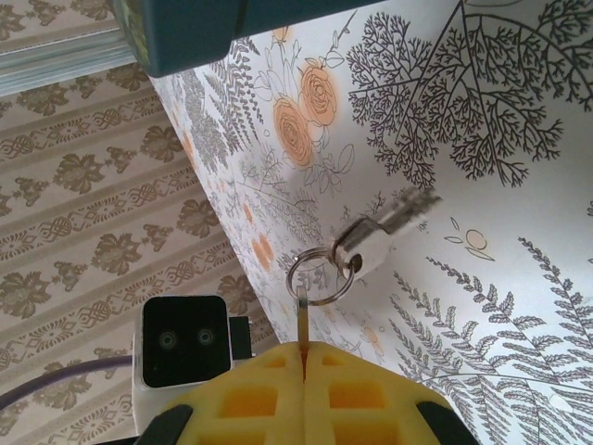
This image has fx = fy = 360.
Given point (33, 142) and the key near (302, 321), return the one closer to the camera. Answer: The key near (302, 321) is nearer the lens.
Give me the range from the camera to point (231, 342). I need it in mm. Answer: 185 millimeters.
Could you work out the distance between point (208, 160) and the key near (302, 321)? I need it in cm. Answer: Around 35.9 centimeters.
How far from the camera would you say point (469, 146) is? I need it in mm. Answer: 103 millimeters, roughly.
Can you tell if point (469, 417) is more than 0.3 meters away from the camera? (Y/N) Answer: N.
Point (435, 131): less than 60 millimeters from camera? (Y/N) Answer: N.
